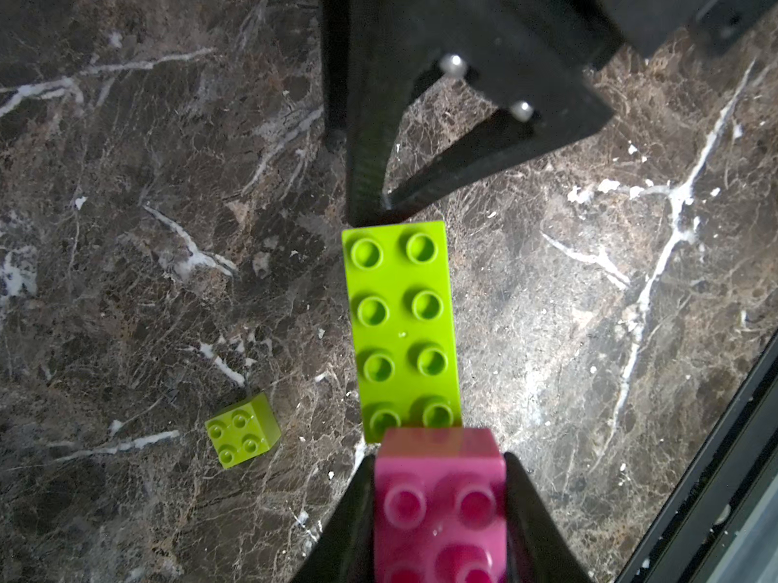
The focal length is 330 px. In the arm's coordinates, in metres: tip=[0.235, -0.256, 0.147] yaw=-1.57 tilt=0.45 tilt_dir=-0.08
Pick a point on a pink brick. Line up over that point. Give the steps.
Pink brick: at (438, 468)
Going straight down, the gripper lands at: (432, 468)
Offset right in the picture ≈ 0.000 m
Offset up in the picture ≈ 0.012 m
Picture right, in the arm's axes = (cos(yaw), sin(yaw)) = (cos(-1.57), sin(-1.57)) = (0.001, -1.000)
Picture up, in the arm's axes = (-sin(yaw), cos(yaw)) = (1.000, 0.001)
Move = offset right * picture right + offset up * picture up = 0.000 * (0.001, -1.000) + 0.012 * (1.000, 0.001) = (0.012, 0.000) m
Target = tip + move = (0.235, -0.256) + (0.012, 0.000) = (0.247, -0.256) m
Length of the move = sqrt(0.012^2 + 0.000^2) = 0.012 m
Lined up before the move (within 0.02 m)? 0.012 < 0.02, so yes
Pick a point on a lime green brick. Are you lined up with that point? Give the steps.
Lime green brick: at (397, 265)
Going straight down, the gripper lands at: (432, 468)
Offset right in the picture ≈ -0.011 m
Offset up in the picture ≈ 0.055 m
Picture right, in the arm's axes = (cos(yaw), sin(yaw)) = (cos(-1.57), sin(-1.57)) = (0.001, -1.000)
Picture up, in the arm's axes = (-sin(yaw), cos(yaw)) = (1.000, 0.001)
Move = offset right * picture right + offset up * picture up = -0.011 * (0.001, -1.000) + 0.055 * (1.000, 0.001) = (0.055, 0.011) m
Target = tip + move = (0.235, -0.256) + (0.055, 0.011) = (0.290, -0.245) m
Length of the move = sqrt(0.055^2 + 0.011^2) = 0.056 m
Lined up (within 0.02 m)? 0.056 >= 0.02, so no
